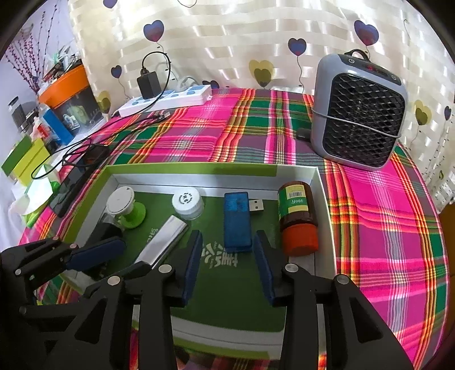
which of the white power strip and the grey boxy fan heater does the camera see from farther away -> the white power strip
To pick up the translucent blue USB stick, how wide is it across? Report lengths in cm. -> 2.2 cm
